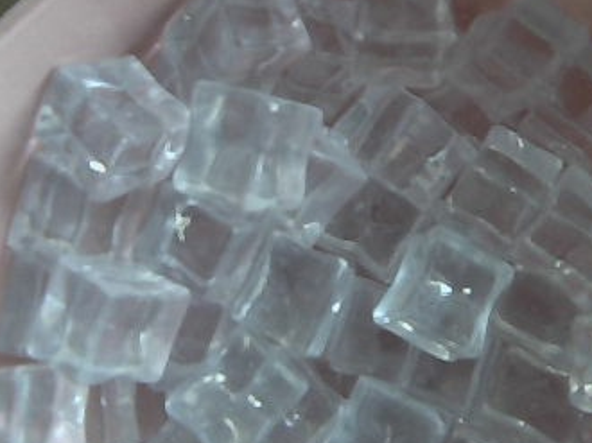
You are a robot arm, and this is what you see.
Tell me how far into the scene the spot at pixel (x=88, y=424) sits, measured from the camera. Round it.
19 cm
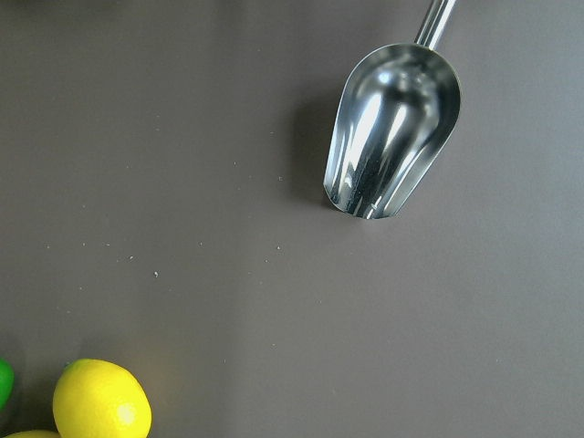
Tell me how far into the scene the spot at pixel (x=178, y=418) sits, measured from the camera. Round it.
38 cm
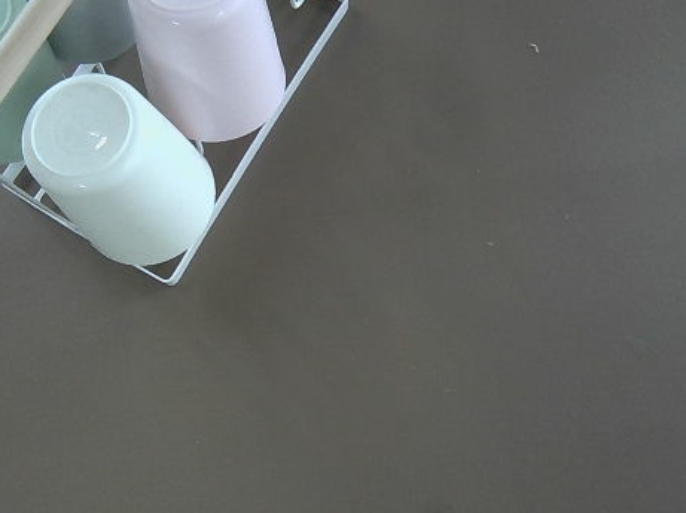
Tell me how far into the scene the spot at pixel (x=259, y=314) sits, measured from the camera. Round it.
43 cm
